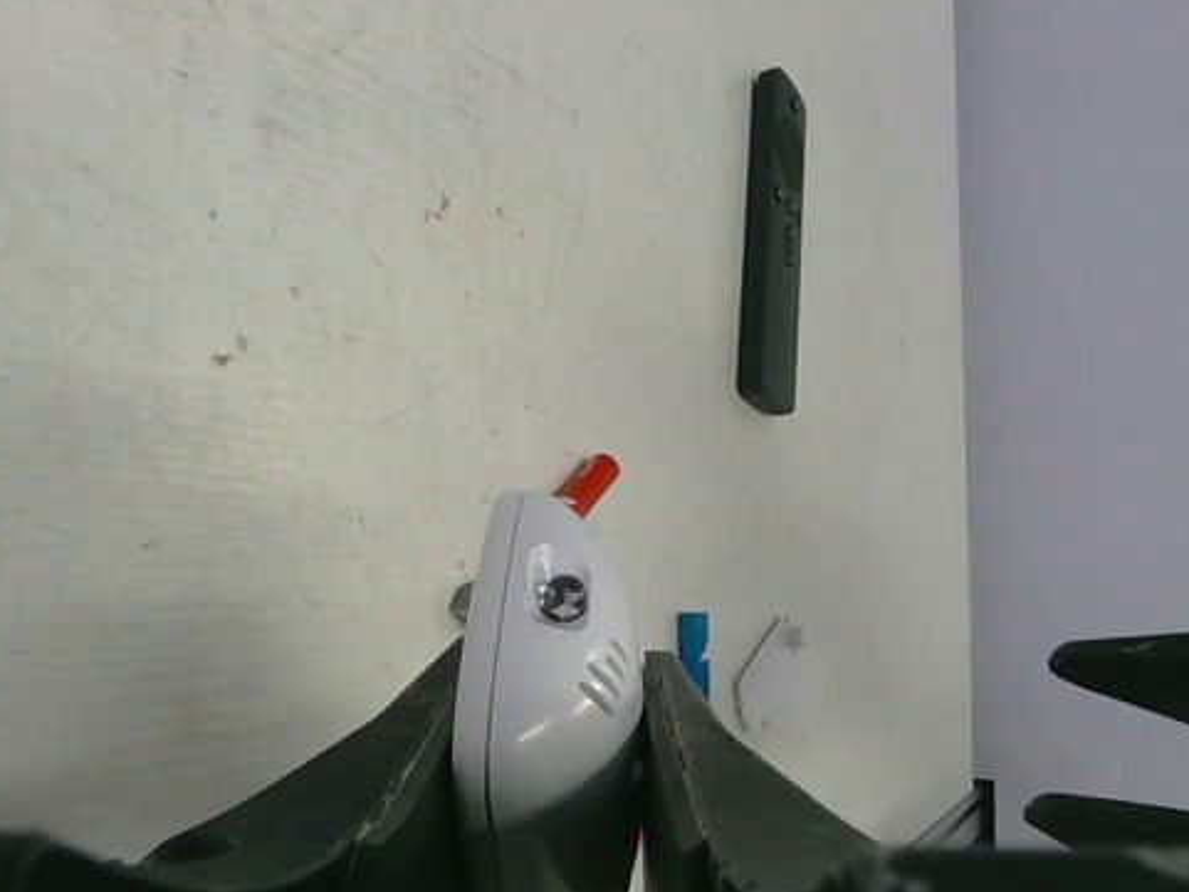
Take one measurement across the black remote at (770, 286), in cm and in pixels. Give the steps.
Physical span ≈ 15.2 cm
Edge pixels: (765, 411), (779, 70)
Span in the image = sqrt((779 - 765)^2 + (411 - 70)^2) = 341 px
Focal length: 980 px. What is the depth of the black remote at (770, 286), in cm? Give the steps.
Depth = focal length * physical span / span in the image = 980 * 15.2 / 341 = 43.7 cm
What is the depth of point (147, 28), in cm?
18.0
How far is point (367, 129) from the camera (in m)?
0.228
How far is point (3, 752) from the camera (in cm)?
15.6
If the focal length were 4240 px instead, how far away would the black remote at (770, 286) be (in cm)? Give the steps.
Depth = focal length * physical span / span in the image = 4240 * 15.2 / 341 = 189.0 cm
